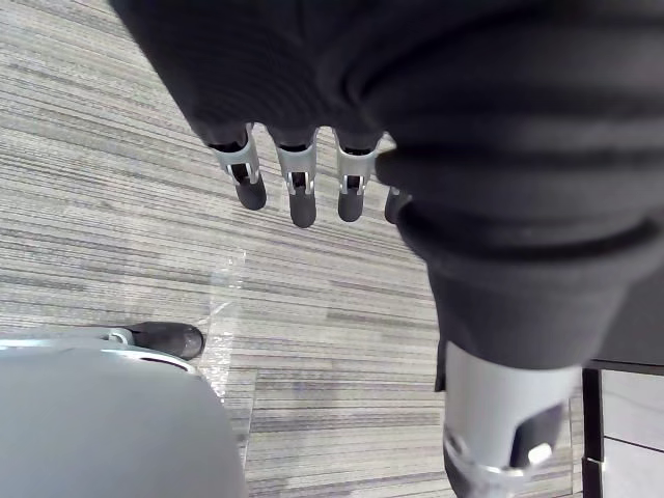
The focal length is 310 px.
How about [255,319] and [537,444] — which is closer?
[537,444]

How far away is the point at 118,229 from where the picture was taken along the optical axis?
1.690 ft

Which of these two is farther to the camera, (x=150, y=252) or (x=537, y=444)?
(x=150, y=252)

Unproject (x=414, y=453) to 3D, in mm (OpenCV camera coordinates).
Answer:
(153, 397, 648)

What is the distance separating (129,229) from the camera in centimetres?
52.1

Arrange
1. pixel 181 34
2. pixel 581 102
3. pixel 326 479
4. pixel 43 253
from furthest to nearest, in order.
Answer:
pixel 326 479 → pixel 43 253 → pixel 181 34 → pixel 581 102

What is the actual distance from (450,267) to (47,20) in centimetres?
80.7

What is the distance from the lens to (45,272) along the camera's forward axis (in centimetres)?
47.1

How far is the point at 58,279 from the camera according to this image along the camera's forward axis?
1.562ft

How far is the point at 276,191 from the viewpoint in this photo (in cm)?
61.9

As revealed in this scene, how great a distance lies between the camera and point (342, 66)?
0.061m

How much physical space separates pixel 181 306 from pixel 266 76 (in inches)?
21.26

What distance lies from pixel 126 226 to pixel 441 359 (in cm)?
58.3

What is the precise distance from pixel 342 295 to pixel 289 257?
0.132 m

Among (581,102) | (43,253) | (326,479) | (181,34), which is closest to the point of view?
(581,102)

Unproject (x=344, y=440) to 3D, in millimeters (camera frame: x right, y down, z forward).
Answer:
(9, 344, 602)

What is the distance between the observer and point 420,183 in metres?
0.062

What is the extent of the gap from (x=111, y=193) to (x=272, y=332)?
358 mm

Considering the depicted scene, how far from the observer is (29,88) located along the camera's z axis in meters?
0.494

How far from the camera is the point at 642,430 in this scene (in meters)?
0.815

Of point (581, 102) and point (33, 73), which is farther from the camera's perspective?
point (33, 73)

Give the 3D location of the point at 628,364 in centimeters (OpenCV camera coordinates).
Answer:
(50.9, 18.2, 54.9)

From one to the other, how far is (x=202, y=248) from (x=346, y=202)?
448 millimetres
